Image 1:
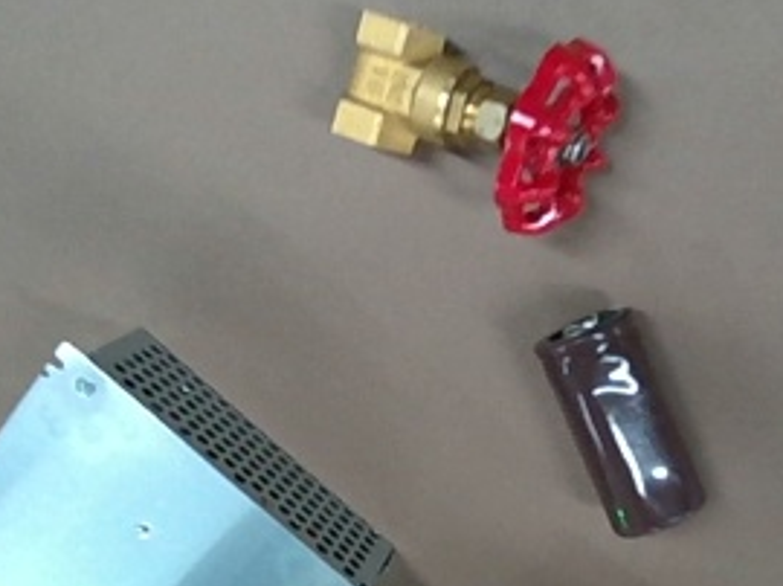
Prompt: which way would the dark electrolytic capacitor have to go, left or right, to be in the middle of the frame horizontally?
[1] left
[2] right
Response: [1]

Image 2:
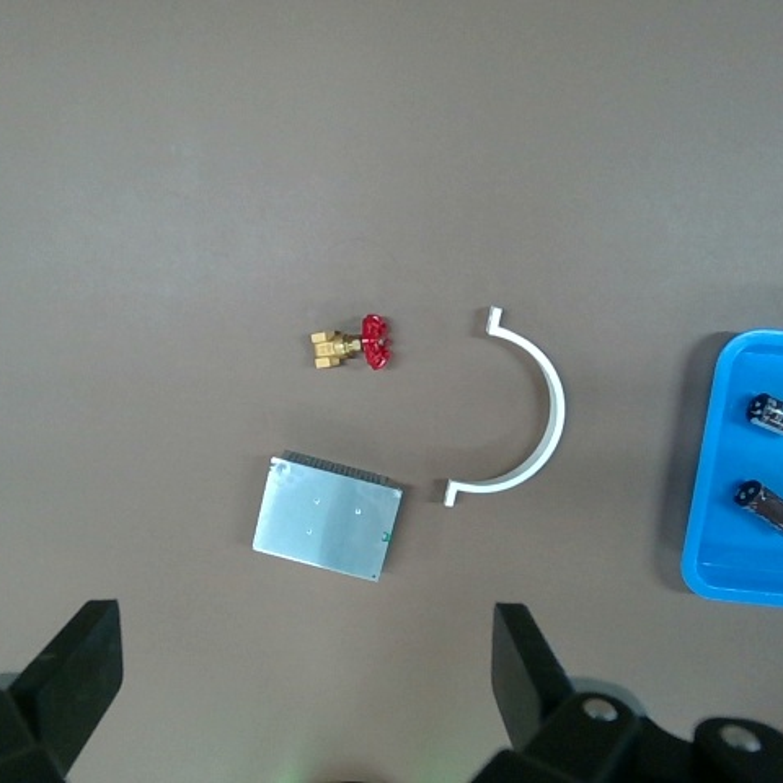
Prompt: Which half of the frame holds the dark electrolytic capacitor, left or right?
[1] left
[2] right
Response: [2]

